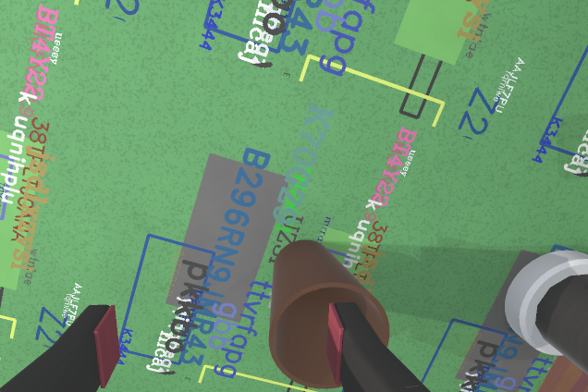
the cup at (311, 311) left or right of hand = right
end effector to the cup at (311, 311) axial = 12.6 cm
